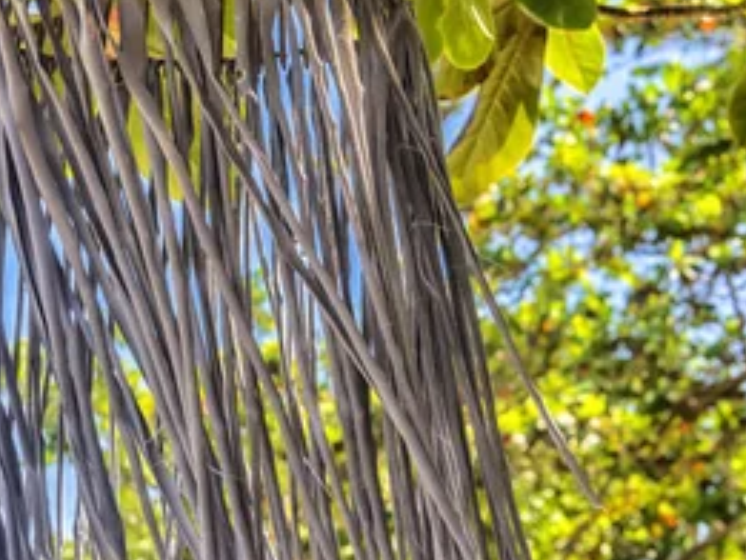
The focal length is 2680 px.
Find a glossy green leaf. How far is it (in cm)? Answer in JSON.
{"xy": [501, 112], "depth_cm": 230.1}
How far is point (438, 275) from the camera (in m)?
1.508
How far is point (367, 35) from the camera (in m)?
1.515
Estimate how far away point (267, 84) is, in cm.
147.2
